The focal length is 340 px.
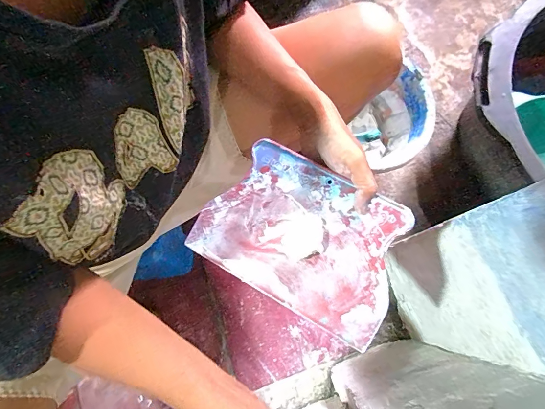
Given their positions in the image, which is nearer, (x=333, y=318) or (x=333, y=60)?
(x=333, y=318)

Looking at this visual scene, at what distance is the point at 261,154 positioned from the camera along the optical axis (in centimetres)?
36.6

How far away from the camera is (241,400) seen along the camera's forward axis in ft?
1.023

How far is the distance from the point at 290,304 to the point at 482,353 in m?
0.280

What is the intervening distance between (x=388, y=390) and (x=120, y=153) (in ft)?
1.428

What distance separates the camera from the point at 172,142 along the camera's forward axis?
1.068 ft

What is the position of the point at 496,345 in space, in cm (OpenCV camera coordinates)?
(26.1, 16.4, 40.2)

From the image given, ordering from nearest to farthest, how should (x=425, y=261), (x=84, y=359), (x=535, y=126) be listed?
1. (x=84, y=359)
2. (x=425, y=261)
3. (x=535, y=126)

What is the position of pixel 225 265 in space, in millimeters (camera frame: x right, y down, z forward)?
(-49, 64, 361)

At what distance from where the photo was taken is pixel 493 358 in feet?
1.366

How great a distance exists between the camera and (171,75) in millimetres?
283

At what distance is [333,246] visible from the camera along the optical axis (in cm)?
34.2

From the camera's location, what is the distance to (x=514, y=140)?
561mm

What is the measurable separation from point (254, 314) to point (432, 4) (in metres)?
0.892

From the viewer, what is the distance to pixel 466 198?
0.701 meters

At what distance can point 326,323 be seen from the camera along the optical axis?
339mm

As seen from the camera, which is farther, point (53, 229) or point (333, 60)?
point (333, 60)

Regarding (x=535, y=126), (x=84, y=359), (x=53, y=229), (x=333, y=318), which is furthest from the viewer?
(x=535, y=126)

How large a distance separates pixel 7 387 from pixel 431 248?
1.725ft

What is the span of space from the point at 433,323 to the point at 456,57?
2.136ft

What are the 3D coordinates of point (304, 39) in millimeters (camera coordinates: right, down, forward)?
(39, -206, 432)

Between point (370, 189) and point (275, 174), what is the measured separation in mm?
99

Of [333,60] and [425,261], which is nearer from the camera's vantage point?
[333,60]
